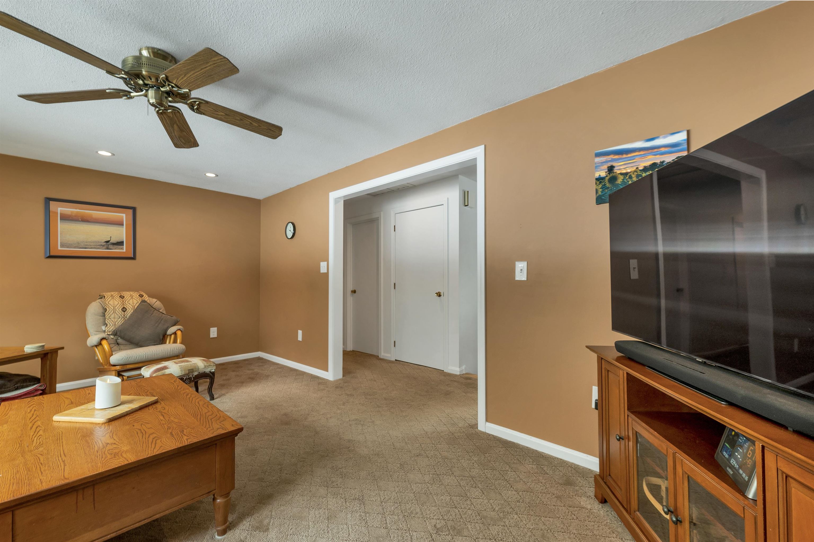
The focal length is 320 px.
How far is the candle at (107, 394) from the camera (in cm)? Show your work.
Endpoints: (107, 375), (107, 408)
Real size ~ 16.8 cm
Apparent size = 408 - 375 = 33 px
Distance from the camera = focal length * real size / apparent size = 320 * 16.8 / 33 = 162.9 cm
